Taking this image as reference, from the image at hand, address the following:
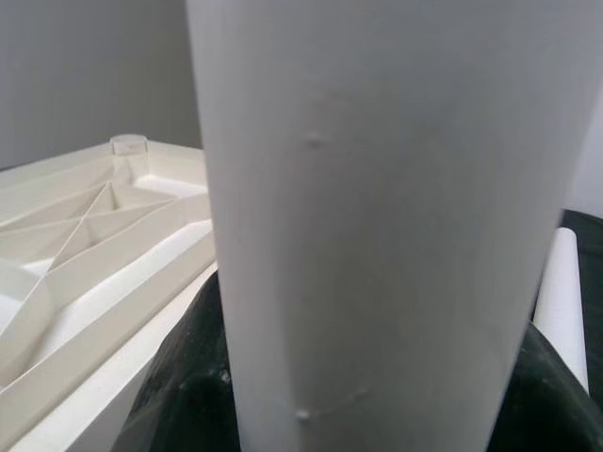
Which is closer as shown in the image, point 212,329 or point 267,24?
point 267,24

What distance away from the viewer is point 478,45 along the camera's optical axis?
0.044m

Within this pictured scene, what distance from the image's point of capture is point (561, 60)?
1.93 inches

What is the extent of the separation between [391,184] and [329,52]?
0.017 m

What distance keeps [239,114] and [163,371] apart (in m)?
0.042

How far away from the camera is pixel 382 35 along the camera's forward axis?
0.139ft

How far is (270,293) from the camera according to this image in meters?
0.055

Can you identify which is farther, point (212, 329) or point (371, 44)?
point (212, 329)

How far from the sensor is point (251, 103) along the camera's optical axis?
4.7 cm

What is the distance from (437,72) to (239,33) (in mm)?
24

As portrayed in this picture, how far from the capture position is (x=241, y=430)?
0.062m

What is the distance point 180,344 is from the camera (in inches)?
2.53

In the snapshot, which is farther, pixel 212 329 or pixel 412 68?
pixel 212 329

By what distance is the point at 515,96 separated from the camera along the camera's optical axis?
0.154ft

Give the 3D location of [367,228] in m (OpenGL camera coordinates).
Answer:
(0.009, -0.001, -0.050)

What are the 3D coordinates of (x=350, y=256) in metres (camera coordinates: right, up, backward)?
(0.006, -0.005, -0.051)

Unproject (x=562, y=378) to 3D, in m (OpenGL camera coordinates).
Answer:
(0.042, -0.026, -0.062)

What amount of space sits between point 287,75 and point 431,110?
0.057 feet

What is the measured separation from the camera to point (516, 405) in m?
0.063
